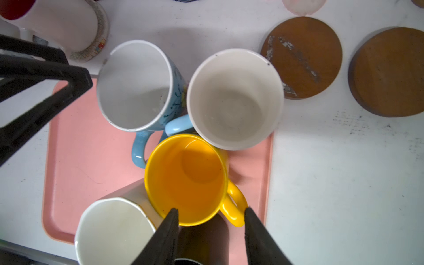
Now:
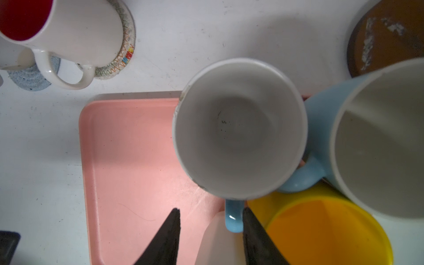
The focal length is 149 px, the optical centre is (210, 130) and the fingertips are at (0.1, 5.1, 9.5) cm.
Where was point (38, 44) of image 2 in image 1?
[24, 25]
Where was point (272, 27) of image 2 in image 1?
[208, 36]
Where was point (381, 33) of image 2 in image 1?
[278, 47]
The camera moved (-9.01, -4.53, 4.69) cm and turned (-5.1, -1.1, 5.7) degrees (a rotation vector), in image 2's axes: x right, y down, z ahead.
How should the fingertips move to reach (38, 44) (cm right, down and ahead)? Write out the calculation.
Same point in image 1: (24, 25)
Lens distortion: small
With the camera's turn undone = (24, 25) rotated by (5.1, 1.1, -5.7) degrees = (9, 27)
Parallax in x = 9 - 38 = -29 px
Pixels from centre = 9 - 210 = -201 px
Depth = (focal length * move right - pixels from centre * move ahead) / parallax = (149 * (-9.01) - (-201) * 4.69) / (-29) = (-1342.49 - (-942.69)) / (-29) = -399.8 / (-29) = 13.8 cm
Right of the camera: about -16.0 cm
Down from the camera: about -7.5 cm
From the fingertips = (right, down, depth) - fingertips = (-16.0, -7.5, 13.8) - (0.1, 5.1, 9.5) = (-16.1, -12.6, 4.3) cm
Would the fingertips close on that exact spot? no
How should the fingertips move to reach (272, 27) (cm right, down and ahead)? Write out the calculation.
Same point in image 1: (208, 36)
Lens distortion: small
With the camera's turn undone = (208, 36) rotated by (5.1, 1.1, -5.7) degrees = (200, 17)
Parallax in x = 200 - 272 = -72 px
Pixels from centre = 200 - 210 = -10 px
Depth = (focal length * move right - pixels from centre * move ahead) / parallax = (149 * (-9.01) - (-10) * 4.69) / (-72) = (-1342.49 - (-46.9)) / (-72) = -1295.59 / (-72) = 18.0 cm
Right of the camera: about 7.5 cm
Down from the camera: about -11.7 cm
From the fingertips = (right, down, depth) - fingertips = (7.5, -11.7, 18.0) - (0.1, 5.1, 9.5) = (7.4, -16.8, 8.5) cm
Would the fingertips close on that exact spot? no
